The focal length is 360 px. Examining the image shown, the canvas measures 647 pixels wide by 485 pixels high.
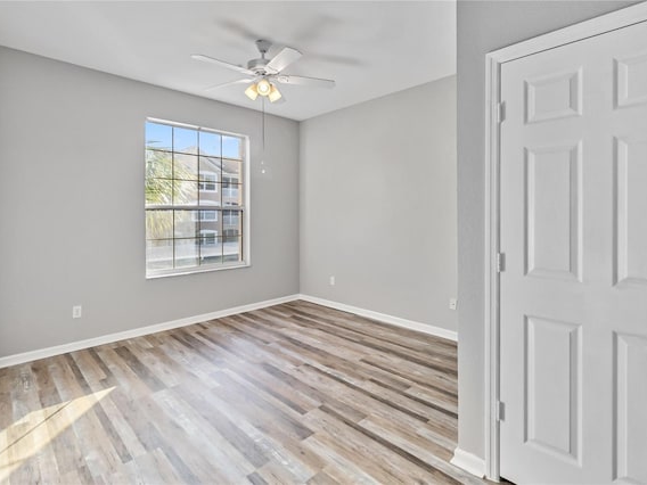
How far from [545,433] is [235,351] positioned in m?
2.73

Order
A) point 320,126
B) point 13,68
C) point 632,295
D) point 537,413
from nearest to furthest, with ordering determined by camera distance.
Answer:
point 632,295, point 537,413, point 13,68, point 320,126

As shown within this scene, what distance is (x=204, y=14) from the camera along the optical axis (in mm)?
2697

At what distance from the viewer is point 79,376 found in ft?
10.1

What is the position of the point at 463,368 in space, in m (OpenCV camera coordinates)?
(0.74, 0.67, 1.90)

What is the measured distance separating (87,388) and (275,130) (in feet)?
12.9

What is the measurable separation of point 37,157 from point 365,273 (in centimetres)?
370

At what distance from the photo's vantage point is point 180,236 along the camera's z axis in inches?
180

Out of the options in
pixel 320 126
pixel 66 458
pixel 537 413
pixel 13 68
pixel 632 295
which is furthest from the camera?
pixel 320 126

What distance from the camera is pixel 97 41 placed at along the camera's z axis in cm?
314

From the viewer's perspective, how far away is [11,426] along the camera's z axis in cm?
236

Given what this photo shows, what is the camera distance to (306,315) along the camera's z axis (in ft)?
15.8

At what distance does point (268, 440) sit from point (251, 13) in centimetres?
292

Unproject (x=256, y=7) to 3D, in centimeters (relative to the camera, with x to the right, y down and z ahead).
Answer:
(-47, -169, 260)

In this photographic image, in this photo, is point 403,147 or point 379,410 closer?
point 379,410

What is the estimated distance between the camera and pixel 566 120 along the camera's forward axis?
154 centimetres

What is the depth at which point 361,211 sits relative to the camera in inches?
190

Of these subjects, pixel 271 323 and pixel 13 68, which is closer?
pixel 13 68

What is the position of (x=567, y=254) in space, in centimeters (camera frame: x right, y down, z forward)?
(109, 5, 157)

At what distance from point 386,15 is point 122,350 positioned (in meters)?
3.83

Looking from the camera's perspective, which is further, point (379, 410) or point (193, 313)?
point (193, 313)

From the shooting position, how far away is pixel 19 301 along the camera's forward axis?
3.40 metres

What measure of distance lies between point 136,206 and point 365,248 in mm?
2776
